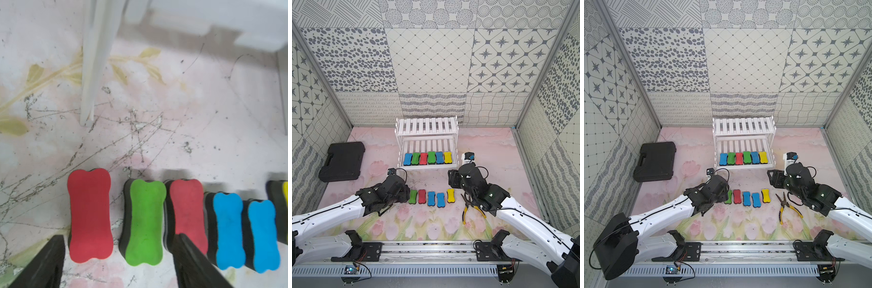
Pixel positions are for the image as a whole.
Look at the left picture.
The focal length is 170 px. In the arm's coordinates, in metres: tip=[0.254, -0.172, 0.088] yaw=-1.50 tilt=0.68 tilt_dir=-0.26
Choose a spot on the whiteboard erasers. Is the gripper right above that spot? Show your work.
Whiteboard erasers: pixel (145, 223)
Going straight down, the gripper lands at: (103, 221)
Offset right in the picture ≈ 0.038 m
Offset up in the picture ≈ -0.004 m
Picture right, in the arm's axes = (cos(yaw), sin(yaw)) = (cos(-1.50), sin(-1.50)) = (0.071, -0.997)
Picture up, in the arm's axes = (-sin(yaw), cos(yaw)) = (0.997, 0.071)
Move = offset right × picture right + offset up × picture up = 0.038 × (0.071, -0.997) + (-0.004) × (0.997, 0.071) = (-0.001, -0.038) m
Target = tip + move = (0.254, -0.172) + (-0.001, -0.038) = (0.253, -0.210) m
Length of the move = √((-0.001)² + (-0.038)²) = 0.038 m
Lined up (within 0.02 m)? 0.038 ≥ 0.02, so no
